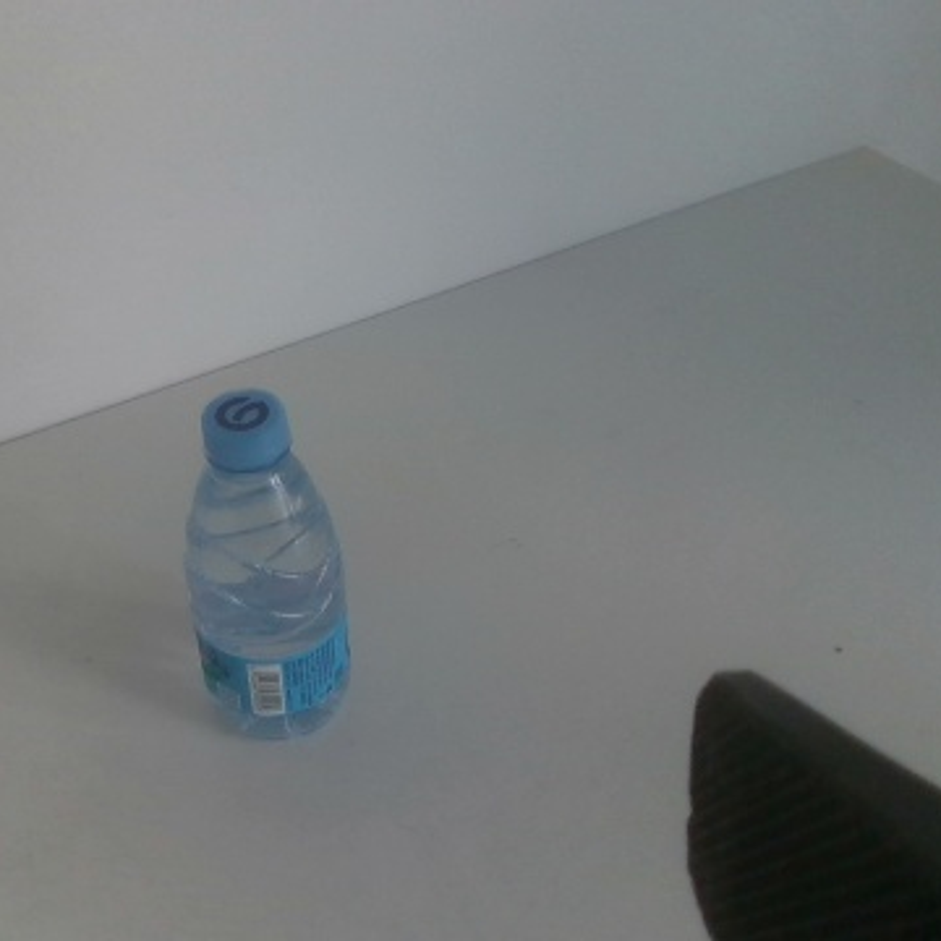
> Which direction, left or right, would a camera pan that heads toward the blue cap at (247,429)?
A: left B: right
A
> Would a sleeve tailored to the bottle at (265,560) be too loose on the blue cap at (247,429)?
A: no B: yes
B
